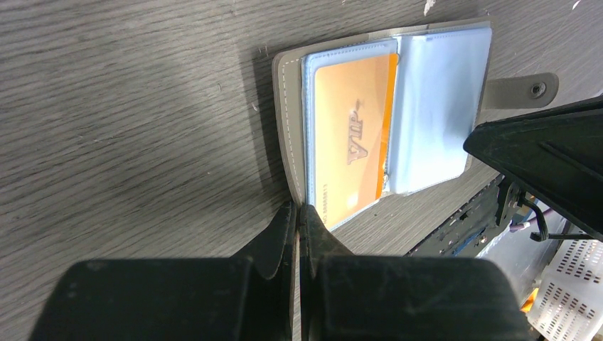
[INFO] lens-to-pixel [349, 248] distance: 8.3 inches
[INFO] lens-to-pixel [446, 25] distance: 7.0 inches
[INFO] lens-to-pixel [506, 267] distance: 20.1 inches
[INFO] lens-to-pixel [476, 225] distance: 13.5 inches
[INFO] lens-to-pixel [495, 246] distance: 16.5 inches
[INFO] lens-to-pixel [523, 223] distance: 17.6 inches
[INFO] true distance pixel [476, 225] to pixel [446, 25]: 9.7 inches
